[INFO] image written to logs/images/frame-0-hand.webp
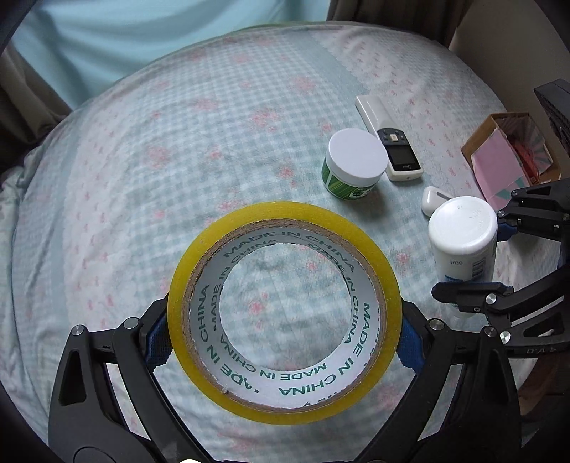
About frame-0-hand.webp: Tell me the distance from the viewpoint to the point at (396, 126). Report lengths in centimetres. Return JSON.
{"estimate_cm": 28.0}
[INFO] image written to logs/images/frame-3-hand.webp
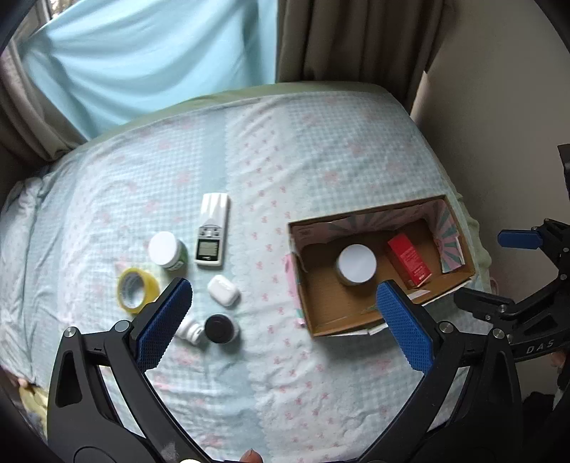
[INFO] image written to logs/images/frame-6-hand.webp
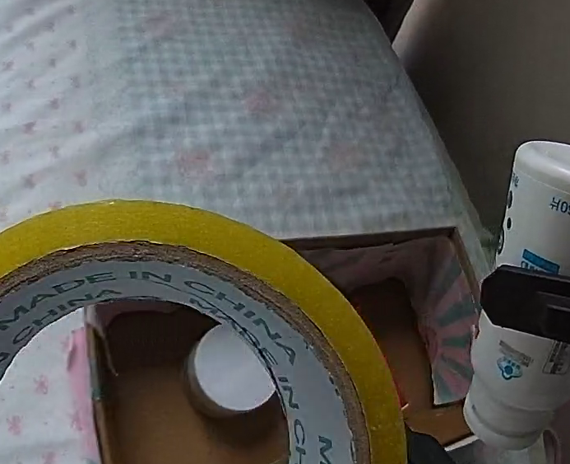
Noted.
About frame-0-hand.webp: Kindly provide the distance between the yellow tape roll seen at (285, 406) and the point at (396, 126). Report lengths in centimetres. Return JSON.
{"estimate_cm": 34.9}
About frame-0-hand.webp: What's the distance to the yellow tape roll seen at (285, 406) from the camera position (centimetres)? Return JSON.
{"estimate_cm": 6.6}
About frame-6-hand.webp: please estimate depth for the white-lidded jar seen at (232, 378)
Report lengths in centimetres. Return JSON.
{"estimate_cm": 36.0}
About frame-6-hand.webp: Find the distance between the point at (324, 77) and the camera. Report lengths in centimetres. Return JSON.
{"estimate_cm": 61.7}
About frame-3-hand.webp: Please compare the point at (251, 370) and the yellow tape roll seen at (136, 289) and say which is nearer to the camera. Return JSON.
{"estimate": "point at (251, 370)"}
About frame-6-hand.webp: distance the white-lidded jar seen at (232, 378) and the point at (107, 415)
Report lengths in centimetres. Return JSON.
{"estimate_cm": 9.8}
